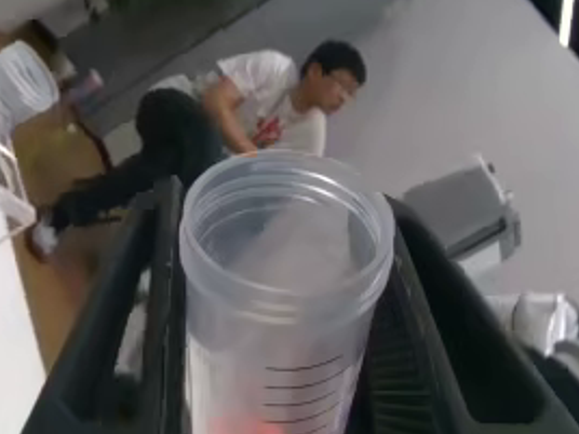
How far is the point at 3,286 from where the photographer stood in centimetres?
41.7

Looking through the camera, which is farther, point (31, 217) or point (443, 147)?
point (443, 147)

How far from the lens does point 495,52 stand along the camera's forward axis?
134.82 inches

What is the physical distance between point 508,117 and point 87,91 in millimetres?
1930

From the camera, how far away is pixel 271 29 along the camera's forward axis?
11.108 feet

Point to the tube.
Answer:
[275, 344]

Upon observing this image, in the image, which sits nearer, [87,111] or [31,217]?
[31,217]

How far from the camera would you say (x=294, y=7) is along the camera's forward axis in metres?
3.34

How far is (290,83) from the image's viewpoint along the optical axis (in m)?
2.42

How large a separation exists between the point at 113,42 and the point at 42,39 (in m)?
0.39

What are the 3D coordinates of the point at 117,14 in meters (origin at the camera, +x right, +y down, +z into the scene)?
(-0.858, -1.005, 3.442)

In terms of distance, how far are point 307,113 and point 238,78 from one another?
26.8 centimetres

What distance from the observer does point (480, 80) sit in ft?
11.10

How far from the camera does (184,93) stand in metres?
2.40

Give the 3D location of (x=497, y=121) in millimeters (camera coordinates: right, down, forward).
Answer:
(926, -424, 3285)

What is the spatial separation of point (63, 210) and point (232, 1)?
1538 mm

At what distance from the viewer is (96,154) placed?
3.33 m

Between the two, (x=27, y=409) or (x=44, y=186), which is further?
(x=44, y=186)
